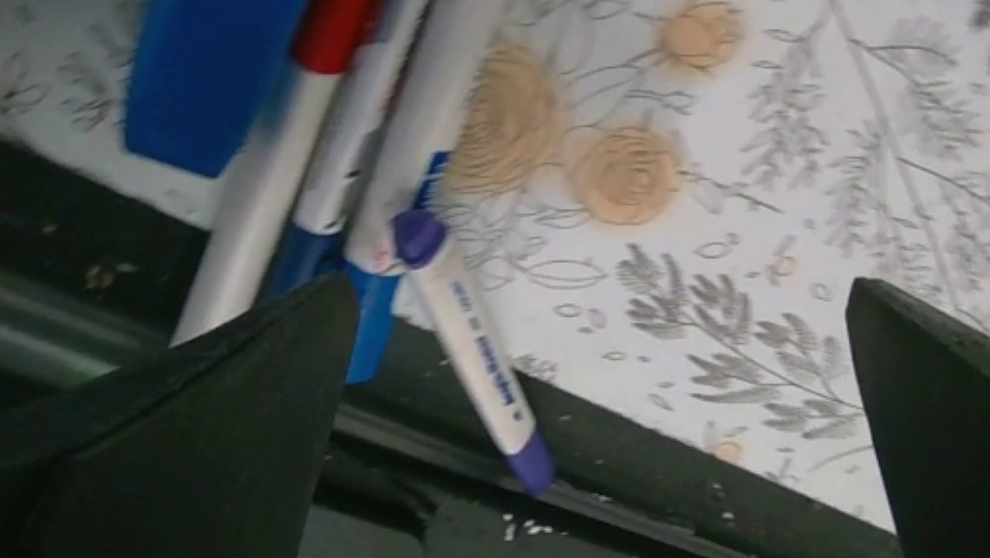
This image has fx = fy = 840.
If this photo were rotated 90 degrees clockwise, would the little purple-capped pen located at (472, 343) be below or above the blue block located at (214, 42)?
Answer:
below
If the blue block located at (214, 42) and the little purple-capped pen located at (472, 343) swapped places, which one would move rightward in the picture, the blue block located at (214, 42) or the little purple-capped pen located at (472, 343)?
Answer:
the blue block
